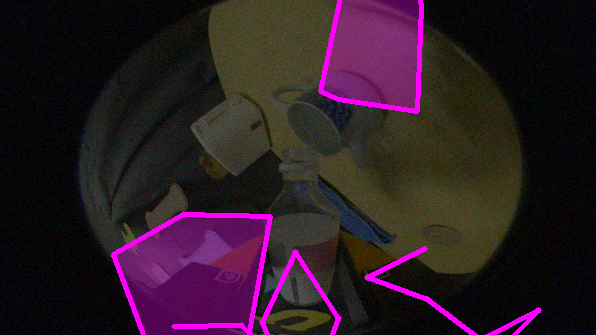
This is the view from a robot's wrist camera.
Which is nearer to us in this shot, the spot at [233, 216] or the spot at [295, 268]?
spot at [295, 268]
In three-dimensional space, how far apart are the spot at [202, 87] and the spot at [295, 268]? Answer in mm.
609
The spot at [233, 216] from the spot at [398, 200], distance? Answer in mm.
470
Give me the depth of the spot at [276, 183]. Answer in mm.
501
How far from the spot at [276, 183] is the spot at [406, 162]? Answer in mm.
413
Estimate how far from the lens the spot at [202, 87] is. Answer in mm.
371
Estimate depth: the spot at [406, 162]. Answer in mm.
152
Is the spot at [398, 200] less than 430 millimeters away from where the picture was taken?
yes
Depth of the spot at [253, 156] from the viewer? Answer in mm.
425
